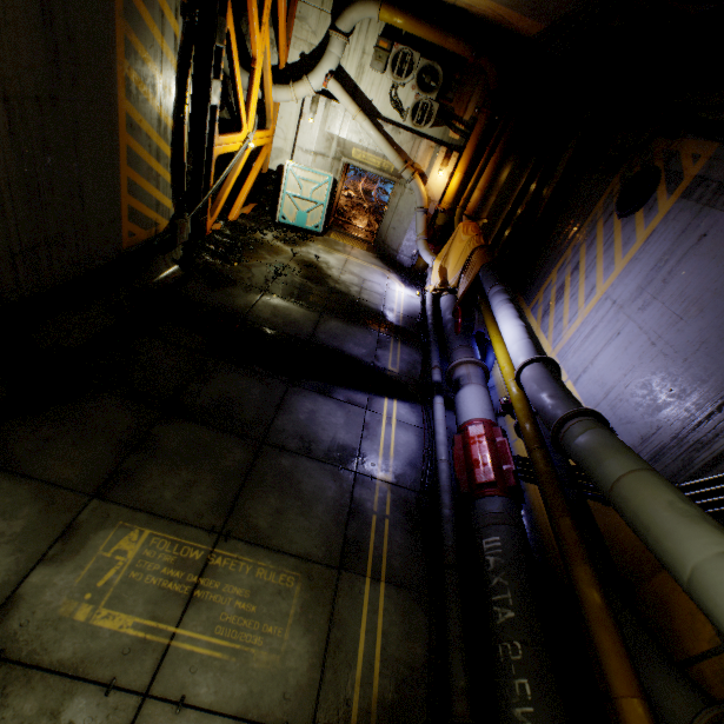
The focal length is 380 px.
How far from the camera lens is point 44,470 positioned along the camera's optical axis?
174 inches

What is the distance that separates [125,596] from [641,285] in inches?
297

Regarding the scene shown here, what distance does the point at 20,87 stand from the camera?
4.16m

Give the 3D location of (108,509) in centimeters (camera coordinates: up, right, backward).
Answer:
(-168, -289, -431)

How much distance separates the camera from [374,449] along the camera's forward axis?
638 cm

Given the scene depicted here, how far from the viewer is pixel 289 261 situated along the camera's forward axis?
11.1 metres

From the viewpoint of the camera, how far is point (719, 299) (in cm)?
428

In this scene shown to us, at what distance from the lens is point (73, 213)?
549cm

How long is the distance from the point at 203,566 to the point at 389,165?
41.6 ft

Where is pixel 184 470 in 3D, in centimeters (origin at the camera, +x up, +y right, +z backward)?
(-143, -234, -497)

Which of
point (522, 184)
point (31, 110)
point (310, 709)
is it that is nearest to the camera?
point (310, 709)

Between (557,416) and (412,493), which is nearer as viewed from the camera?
(557,416)

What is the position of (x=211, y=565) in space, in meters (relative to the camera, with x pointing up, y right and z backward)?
(-2.26, -1.68, -4.20)

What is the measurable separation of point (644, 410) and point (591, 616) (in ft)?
8.83

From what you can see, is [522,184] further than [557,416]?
Yes

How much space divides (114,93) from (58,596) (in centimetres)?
643

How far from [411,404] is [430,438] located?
37.9 inches

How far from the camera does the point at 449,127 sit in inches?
472

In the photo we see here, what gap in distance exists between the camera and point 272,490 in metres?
5.16

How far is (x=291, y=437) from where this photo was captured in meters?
6.00

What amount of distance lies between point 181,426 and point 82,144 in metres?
4.16

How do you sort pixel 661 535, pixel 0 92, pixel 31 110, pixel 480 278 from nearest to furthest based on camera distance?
pixel 661 535
pixel 0 92
pixel 31 110
pixel 480 278

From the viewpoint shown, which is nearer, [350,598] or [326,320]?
[350,598]
